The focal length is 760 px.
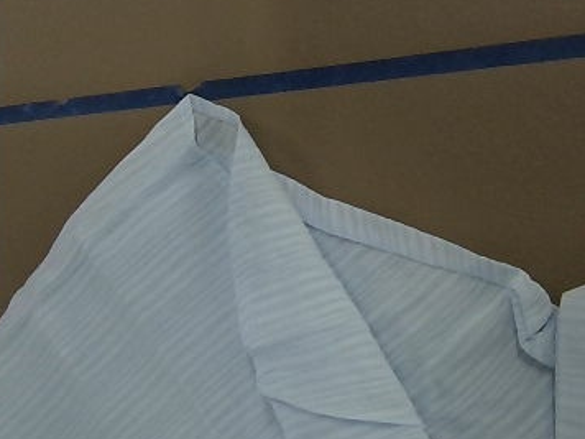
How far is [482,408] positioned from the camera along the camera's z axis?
1.053 ft

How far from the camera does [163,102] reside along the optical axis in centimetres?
38.3

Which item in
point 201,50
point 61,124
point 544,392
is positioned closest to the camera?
point 544,392

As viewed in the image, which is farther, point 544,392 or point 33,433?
point 33,433

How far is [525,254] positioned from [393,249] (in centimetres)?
5.7

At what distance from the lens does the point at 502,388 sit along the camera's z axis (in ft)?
1.04

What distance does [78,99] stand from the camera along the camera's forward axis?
1.314 feet

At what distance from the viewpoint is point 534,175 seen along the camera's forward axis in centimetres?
31.9

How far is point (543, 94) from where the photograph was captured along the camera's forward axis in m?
0.32

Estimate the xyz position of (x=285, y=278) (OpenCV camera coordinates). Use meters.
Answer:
(-0.003, 0.028, 0.354)

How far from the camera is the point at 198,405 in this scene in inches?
14.41

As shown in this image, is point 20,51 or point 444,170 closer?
point 444,170

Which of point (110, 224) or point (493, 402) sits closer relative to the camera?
point (493, 402)

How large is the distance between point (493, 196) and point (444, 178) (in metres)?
0.02

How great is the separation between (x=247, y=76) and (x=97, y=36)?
0.294ft

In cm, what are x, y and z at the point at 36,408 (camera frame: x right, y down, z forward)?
(-13.1, 9.7, 39.7)

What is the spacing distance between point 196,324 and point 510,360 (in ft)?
0.49

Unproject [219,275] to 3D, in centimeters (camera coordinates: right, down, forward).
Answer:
(-3.5, 2.7, 36.8)

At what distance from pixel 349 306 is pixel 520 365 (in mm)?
78

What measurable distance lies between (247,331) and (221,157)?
0.08 m

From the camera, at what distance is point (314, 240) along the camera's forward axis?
35.1 cm

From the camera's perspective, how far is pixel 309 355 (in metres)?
0.35

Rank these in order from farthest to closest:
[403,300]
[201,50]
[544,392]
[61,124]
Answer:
[61,124] → [201,50] → [403,300] → [544,392]
